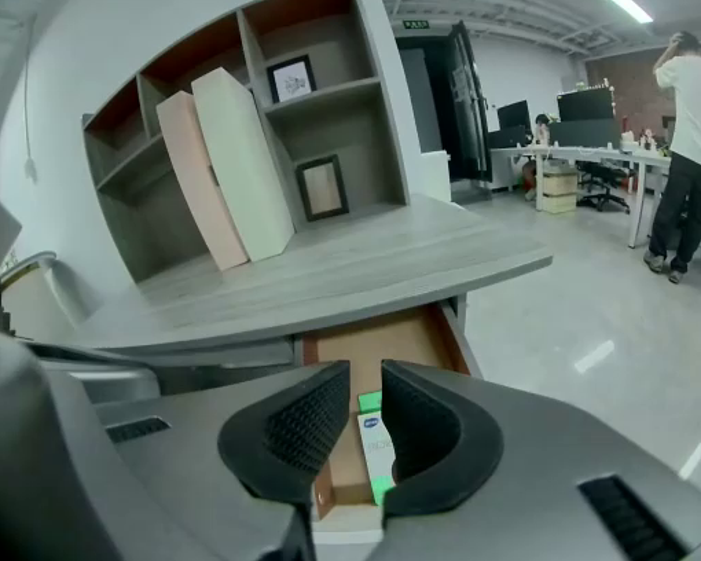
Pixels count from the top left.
closer one (the box at 371,447, the point at 392,297) ... The point at 392,297.
the drawer at 450,333 observed depth ... 9.0 inches.
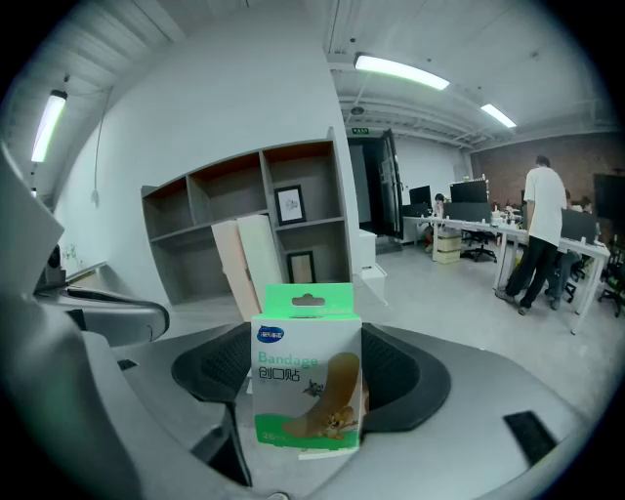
closer one (the green-and-white box at 305,376, the point at 208,253) ... The green-and-white box at 305,376.
the point at 435,162 observed depth ... 105.1 inches.
